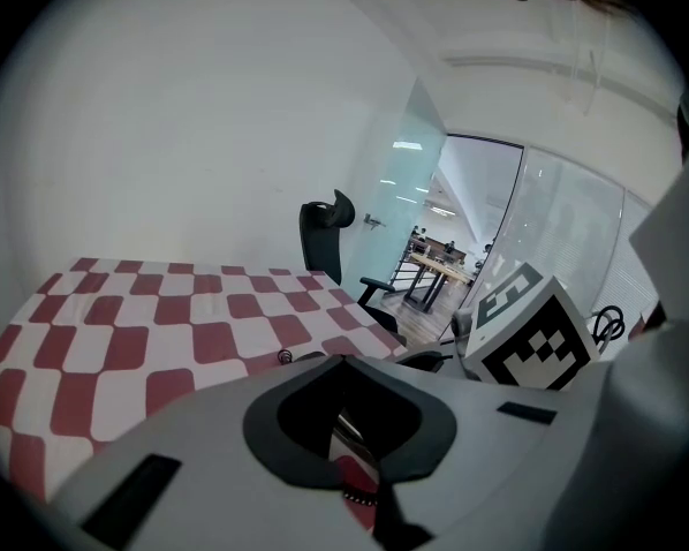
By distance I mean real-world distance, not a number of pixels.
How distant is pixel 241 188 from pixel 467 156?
2.615 meters

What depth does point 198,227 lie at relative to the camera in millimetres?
719

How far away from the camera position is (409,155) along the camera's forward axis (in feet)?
4.375

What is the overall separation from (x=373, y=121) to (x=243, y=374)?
4.971 feet

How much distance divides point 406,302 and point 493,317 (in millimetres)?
2962

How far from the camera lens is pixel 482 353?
7.3cm

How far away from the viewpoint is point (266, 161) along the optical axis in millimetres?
787

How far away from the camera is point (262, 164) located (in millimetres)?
779

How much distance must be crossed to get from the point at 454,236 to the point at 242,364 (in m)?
3.746

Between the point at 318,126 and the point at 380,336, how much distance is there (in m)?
1.143

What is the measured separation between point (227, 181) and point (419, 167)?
167.1 cm

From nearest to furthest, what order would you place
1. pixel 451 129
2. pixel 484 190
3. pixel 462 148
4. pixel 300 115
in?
pixel 300 115, pixel 451 129, pixel 462 148, pixel 484 190

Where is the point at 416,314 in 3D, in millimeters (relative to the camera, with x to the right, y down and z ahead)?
(1124, 608, 2589)

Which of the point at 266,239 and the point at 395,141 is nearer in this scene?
the point at 266,239

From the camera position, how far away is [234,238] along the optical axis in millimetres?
867

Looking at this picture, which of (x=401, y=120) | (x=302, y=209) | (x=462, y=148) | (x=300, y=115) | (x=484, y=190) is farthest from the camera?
(x=484, y=190)

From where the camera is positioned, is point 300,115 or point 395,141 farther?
point 395,141

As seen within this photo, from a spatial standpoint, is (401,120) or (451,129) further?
(451,129)

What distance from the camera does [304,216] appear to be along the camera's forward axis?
622 millimetres

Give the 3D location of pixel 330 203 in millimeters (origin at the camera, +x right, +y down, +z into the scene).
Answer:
(-99, -500, 1148)

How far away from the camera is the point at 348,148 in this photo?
1012 millimetres

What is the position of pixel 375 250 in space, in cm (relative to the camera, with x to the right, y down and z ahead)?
(29.4, -23.9, 165.2)

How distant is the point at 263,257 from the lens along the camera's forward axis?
103.0 cm
